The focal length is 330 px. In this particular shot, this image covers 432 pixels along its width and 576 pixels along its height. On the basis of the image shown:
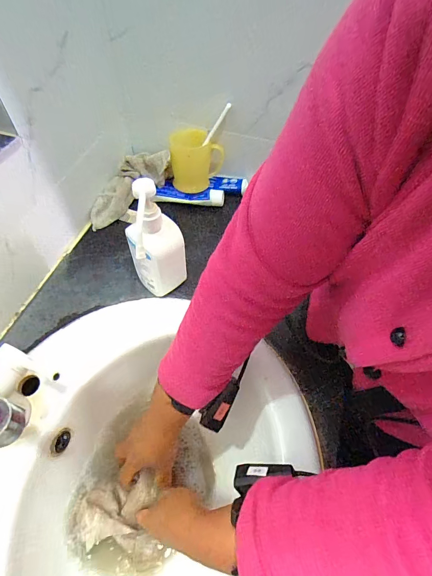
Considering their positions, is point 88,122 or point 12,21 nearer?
point 12,21

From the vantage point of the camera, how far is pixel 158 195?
2.230ft

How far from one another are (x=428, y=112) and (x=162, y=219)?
34.5 centimetres

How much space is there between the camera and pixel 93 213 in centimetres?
65.5

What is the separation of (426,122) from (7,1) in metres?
0.588

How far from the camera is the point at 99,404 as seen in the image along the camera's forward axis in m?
0.508

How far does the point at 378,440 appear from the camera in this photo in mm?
418

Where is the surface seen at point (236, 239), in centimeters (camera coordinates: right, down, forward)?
(1.9, -4.6, 31.3)

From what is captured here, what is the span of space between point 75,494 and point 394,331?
1.603ft

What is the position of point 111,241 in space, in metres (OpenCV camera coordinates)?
(-0.203, -0.090, 0.637)

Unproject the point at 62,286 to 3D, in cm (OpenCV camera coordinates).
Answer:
(-26.7, -0.3, 57.4)

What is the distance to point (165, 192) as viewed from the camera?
0.685 m

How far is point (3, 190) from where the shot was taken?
466mm

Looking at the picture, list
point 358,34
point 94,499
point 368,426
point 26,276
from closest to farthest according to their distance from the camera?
1. point 358,34
2. point 368,426
3. point 94,499
4. point 26,276

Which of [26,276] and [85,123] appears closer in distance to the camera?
[26,276]

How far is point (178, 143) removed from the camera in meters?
0.596

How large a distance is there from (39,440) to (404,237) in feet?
1.552

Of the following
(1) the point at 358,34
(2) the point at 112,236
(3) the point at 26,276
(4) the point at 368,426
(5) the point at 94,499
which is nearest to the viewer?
(1) the point at 358,34

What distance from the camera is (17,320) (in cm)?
53.4

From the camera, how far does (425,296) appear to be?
21.0 centimetres

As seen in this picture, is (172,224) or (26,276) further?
(26,276)

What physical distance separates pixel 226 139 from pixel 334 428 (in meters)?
0.530
